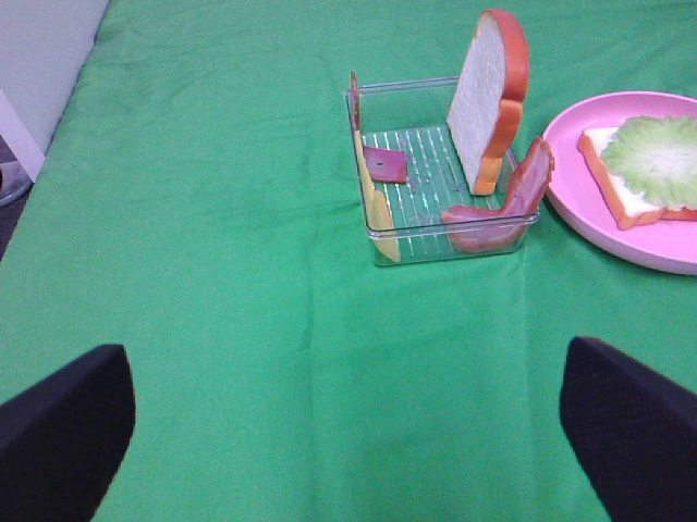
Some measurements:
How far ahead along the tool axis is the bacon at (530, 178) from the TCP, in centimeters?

The forward offset of the bacon at (530, 178) from the gripper's fingertips along the tool axis is 29.9 centimeters.

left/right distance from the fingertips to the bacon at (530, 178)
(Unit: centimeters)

Relative to the jaws, the side-to-side position of the bacon at (530, 178) is 14.6 centimeters right.

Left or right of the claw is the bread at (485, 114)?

To grasp the bread at (485, 114), the jaws have to slide right.

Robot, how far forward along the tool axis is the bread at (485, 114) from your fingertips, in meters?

The fingertips would come level with the bread at (485, 114) after a forward move of 0.351 meters.

